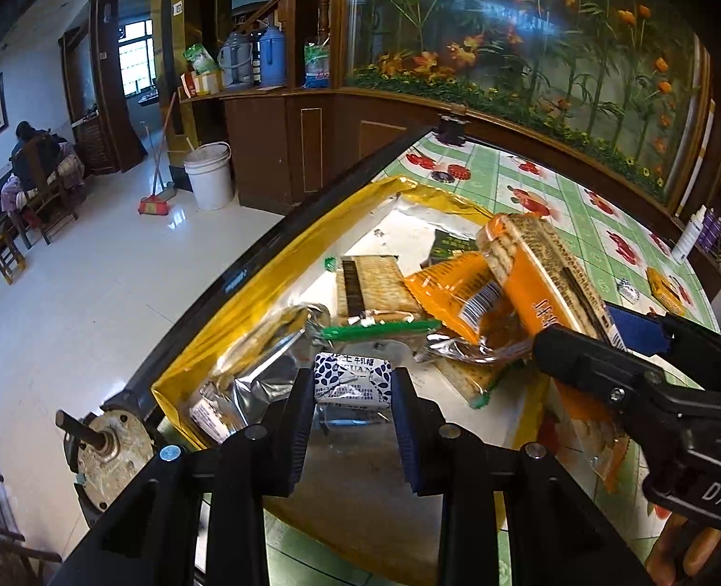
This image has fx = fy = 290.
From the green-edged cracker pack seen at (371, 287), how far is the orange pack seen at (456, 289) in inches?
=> 2.0
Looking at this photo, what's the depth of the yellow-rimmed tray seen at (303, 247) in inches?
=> 8.0
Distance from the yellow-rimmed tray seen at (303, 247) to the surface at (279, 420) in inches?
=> 5.5
